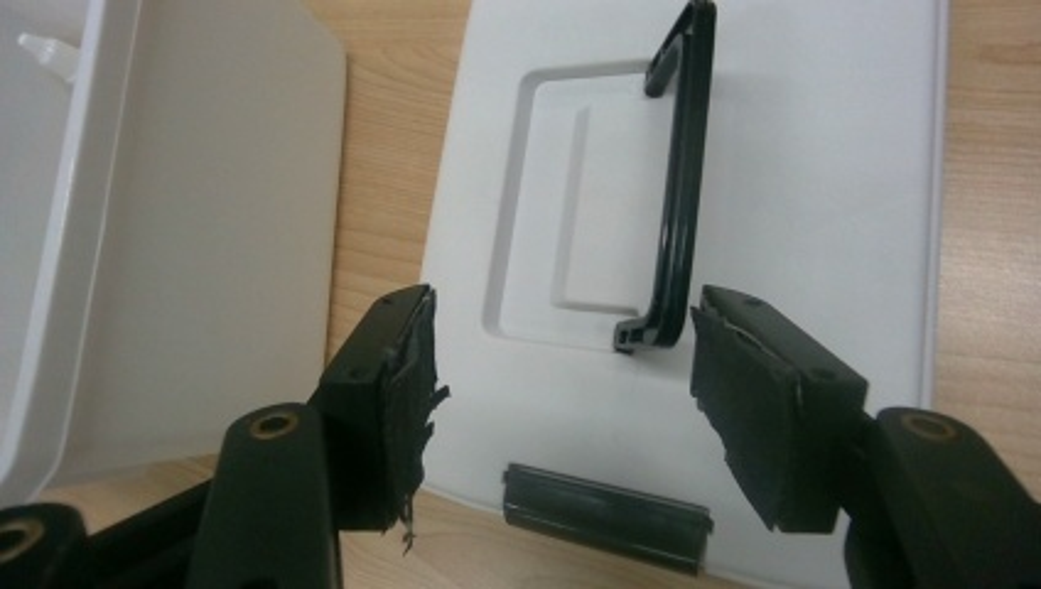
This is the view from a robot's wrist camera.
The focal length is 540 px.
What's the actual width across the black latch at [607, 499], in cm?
2cm.
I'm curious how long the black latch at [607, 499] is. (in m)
0.07m.
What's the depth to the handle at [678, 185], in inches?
6in.
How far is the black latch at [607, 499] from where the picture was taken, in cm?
18cm.
